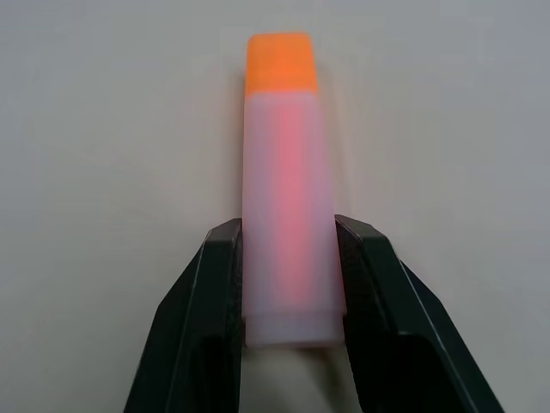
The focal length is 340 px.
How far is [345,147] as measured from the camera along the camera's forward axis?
12.0 centimetres

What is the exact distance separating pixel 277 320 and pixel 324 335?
0.43 inches

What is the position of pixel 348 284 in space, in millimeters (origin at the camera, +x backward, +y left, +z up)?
(-76, -18, -18)

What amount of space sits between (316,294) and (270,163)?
37 mm

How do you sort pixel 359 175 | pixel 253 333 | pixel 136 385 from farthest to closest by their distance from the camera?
pixel 359 175 > pixel 253 333 > pixel 136 385

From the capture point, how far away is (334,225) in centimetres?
8.7

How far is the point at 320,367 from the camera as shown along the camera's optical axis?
0.089 metres

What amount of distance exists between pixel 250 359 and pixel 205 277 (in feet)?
0.124

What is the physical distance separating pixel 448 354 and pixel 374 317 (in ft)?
0.043

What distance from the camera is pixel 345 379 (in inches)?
3.46

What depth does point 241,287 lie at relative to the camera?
0.255 ft

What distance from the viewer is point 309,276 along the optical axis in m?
0.080

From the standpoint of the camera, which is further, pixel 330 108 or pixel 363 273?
pixel 330 108

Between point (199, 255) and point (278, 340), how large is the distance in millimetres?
27

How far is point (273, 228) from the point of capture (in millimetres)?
86

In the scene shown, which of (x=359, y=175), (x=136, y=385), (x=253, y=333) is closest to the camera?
(x=136, y=385)

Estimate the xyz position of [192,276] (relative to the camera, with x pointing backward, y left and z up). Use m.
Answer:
(-0.067, 0.015, -0.014)

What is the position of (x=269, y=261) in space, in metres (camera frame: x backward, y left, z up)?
(-0.082, 0.000, -0.014)

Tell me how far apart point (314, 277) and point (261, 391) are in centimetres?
3.4

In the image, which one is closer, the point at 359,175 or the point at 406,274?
the point at 406,274

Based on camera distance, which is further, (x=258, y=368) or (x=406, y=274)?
(x=258, y=368)

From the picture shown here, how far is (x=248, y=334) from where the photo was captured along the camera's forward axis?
7.8cm

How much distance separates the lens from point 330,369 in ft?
0.292
